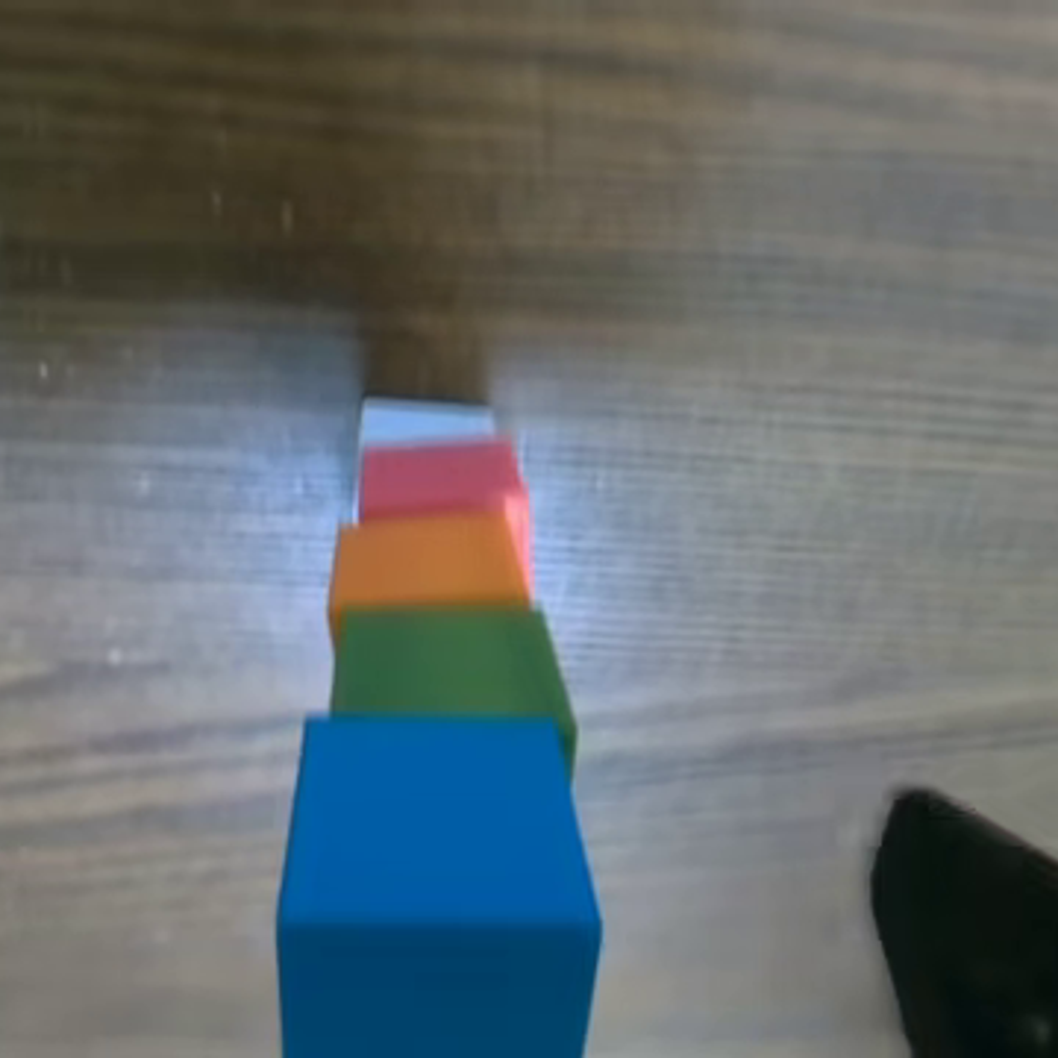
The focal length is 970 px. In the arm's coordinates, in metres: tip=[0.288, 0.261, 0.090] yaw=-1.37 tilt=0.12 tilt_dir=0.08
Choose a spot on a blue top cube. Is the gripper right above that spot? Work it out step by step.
Blue top cube: at (442, 880)
Spot straight below the gripper: (410, 834)
Error right in the picture ≈ 0.002 m
Error up in the picture ≈ 0.012 m (measured in the arm's xy plane; from this camera angle, the point appears below the landing spot)
Picture right, in the arm's axes = (cos(yaw), sin(yaw)) = (cos(-1.37), sin(-1.37)) = (0.199, -0.980)
Picture up, in the arm's axes = (-sin(yaw), cos(yaw)) = (0.980, 0.199)
Move = error right × picture right + error up × picture up = 0.002 × (0.199, -0.980) + 0.012 × (0.980, 0.199) = (0.012, 0.000) m
Goal = tip + move = (0.288, 0.261) + (0.012, 0.000) = (0.300, 0.261) m
Length of the move = √(0.012² + 0.000²) = 0.012 m
Lined up (within 0.02 m)? 0.012 < 0.02, so yes
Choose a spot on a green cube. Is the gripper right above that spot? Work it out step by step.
Green cube: at (451, 662)
Spot straight below the gripper: (410, 834)
Error right in the picture ≈ 0.004 m
Error up in the picture ≈ 0.011 m
Picture right, in the arm's axes = (cos(yaw), sin(yaw)) = (cos(-1.37), sin(-1.37)) = (0.199, -0.980)
Picture up, in the arm's axes = (-sin(yaw), cos(yaw)) = (0.980, 0.199)
Move = error right × picture right + error up × picture up = 0.004 × (0.199, -0.980) + 0.011 × (0.980, 0.199) = (0.012, -0.002) m
Goal = tip + move = (0.288, 0.261) + (0.012, -0.002) = (0.300, 0.259) m
Length of the move = √(0.012² + (-0.002)²) = 0.012 m
Lined up (within 0.02 m)? 0.012 < 0.02, so yes
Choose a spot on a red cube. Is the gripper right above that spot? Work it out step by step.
Red cube: at (442, 480)
Spot straight below the gripper: (410, 834)
Error right in the picture ≈ 0.005 m
Error up in the picture ≈ 0.018 m
Picture right, in the arm's axes = (cos(yaw), sin(yaw)) = (cos(-1.37), sin(-1.37)) = (0.199, -0.980)
Picture up, in the arm's axes = (-sin(yaw), cos(yaw)) = (0.980, 0.199)
Move = error right × picture right + error up × picture up = 0.005 × (0.199, -0.980) + 0.018 × (0.980, 0.199) = (0.019, -0.001) m
Goal = tip + move = (0.288, 0.261) + (0.019, -0.001) = (0.307, 0.260) m
Length of the move = √(0.019² + (-0.001)²) = 0.019 m
Lined up (within 0.02 m)? 0.019 < 0.02, so yes
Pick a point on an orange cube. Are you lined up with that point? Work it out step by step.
Orange cube: at (427, 559)
Spot straight below the gripper: (410, 834)
Error right in the picture ≈ 0.002 m
Error up in the picture ≈ 0.015 m
Picture right, in the arm's axes = (cos(yaw), sin(yaw)) = (cos(-1.37), sin(-1.37)) = (0.199, -0.980)
Picture up, in the arm's axes = (-sin(yaw), cos(yaw)) = (0.980, 0.199)
Move = error right × picture right + error up × picture up = 0.002 × (0.199, -0.980) + 0.015 × (0.980, 0.199) = (0.015, 0.001) m
Goal = tip + move = (0.288, 0.261) + (0.015, 0.001) = (0.303, 0.262) m
Length of the move = √(0.015² + 0.001²) = 0.015 m
Lined up (within 0.02 m)? 0.015 < 0.02, so yes
